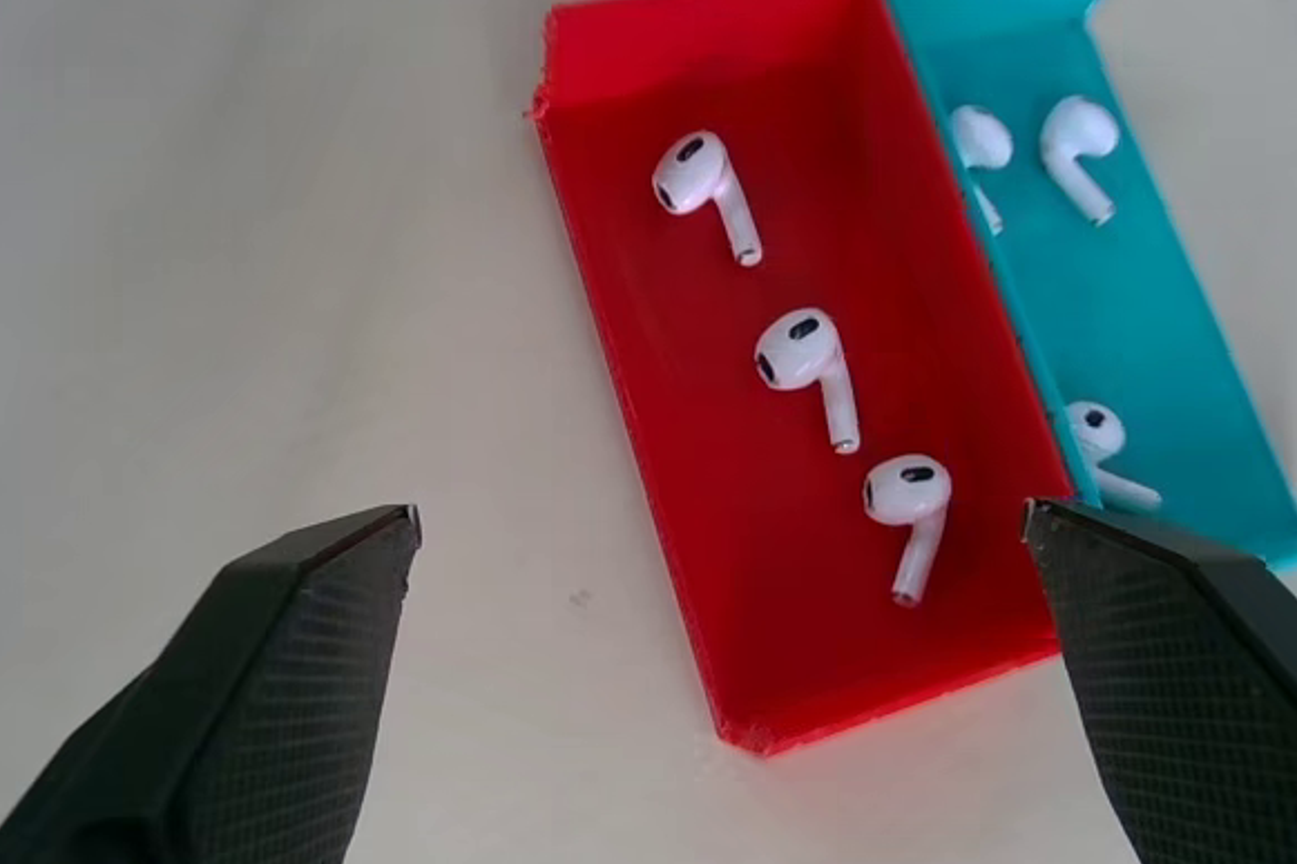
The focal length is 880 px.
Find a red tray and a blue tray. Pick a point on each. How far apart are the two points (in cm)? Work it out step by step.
Red tray: pixel (650, 394), depth ≈ 23.5 cm
Blue tray: pixel (1197, 349), depth ≈ 26.3 cm
Difference across the image ≈ 16.4 cm
Depth difference = 26.3 - 23.5 = 2.8 cm
Total distance = √(difference across the image² + depth difference²) = √(16.4² + 2.8²) = 16.6 cm
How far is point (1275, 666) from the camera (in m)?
0.063
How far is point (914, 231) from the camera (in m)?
0.244
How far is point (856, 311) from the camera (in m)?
0.248
